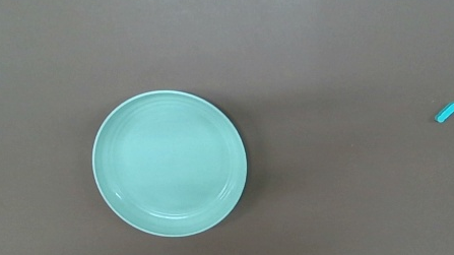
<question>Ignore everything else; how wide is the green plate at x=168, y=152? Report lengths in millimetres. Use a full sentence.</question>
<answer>The green plate at x=168, y=152 has a width of 197 millimetres.</answer>
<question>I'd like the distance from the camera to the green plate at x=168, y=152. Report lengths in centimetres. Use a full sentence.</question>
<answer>The green plate at x=168, y=152 is at a depth of 52.0 centimetres.</answer>
